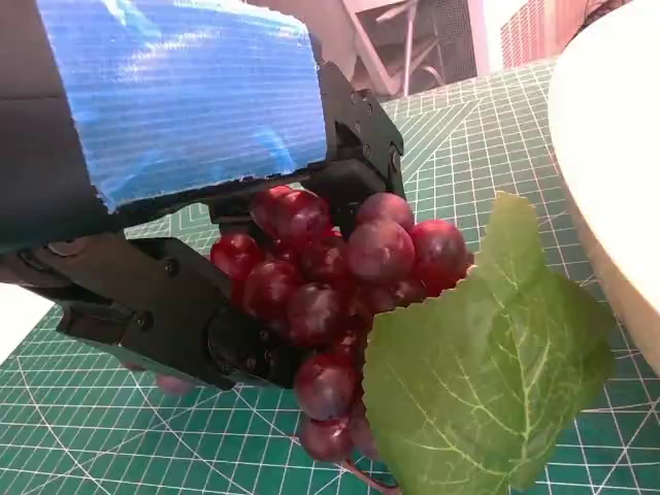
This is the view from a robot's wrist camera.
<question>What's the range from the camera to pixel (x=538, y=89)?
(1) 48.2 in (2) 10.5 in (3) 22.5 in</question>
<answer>2</answer>
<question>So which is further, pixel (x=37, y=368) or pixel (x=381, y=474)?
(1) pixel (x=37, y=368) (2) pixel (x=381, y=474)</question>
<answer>1</answer>
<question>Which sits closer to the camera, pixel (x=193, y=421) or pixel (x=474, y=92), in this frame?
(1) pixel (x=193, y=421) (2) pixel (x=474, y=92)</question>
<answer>1</answer>
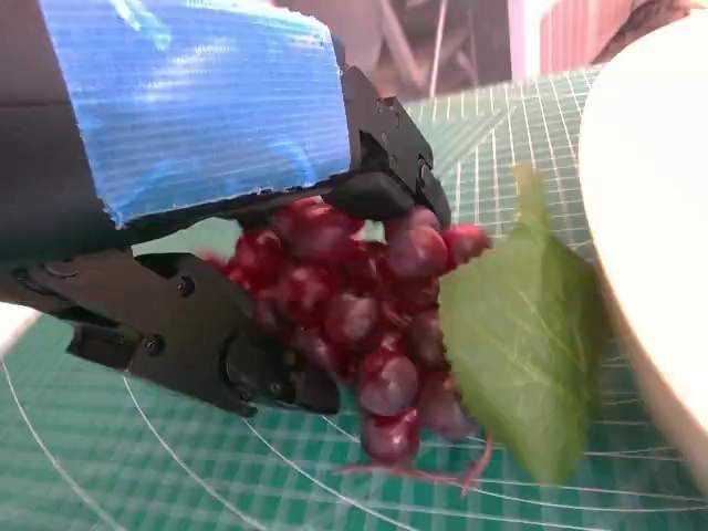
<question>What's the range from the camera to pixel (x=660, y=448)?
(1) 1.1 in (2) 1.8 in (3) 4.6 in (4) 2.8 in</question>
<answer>3</answer>
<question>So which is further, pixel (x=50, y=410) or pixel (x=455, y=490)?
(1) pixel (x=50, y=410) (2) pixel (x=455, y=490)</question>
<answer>1</answer>
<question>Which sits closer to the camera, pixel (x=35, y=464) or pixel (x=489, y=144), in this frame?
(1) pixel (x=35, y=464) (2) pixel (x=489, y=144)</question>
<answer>1</answer>
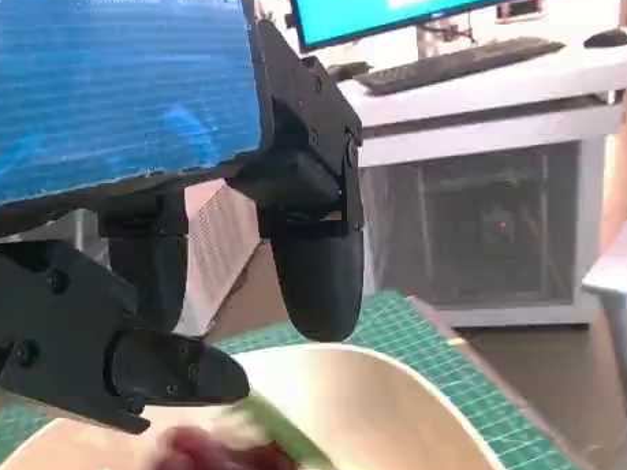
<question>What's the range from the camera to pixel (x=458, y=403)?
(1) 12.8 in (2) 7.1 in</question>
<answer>1</answer>
